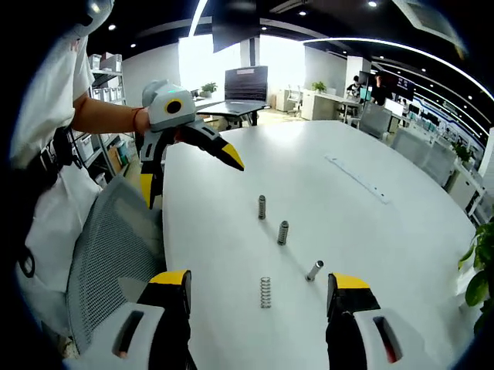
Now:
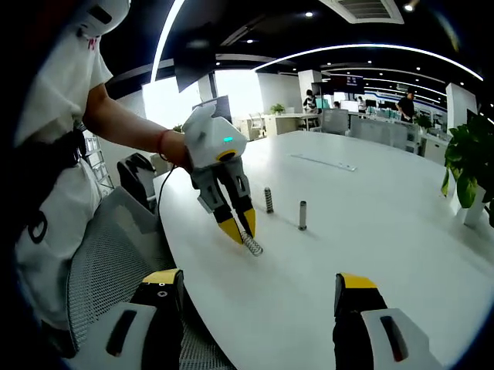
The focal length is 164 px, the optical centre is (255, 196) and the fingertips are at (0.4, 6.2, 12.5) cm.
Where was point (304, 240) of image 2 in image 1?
[306, 295]
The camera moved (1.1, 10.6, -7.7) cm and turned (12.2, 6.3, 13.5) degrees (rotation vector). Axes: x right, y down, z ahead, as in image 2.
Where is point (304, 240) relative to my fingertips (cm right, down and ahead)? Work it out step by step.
Match in image 1: (306, 295)
Lens distortion: too large to triangulate
Estimated depth ~ 27.4 cm
Right of the camera ~ 8.8 cm
Down from the camera ~ 7.9 cm
Offset = (right, down, depth) - fingertips = (8.8, 7.9, 27.4) - (0.4, 6.2, 12.5) = (8.4, 1.7, 14.9) cm
Between the fingers? no
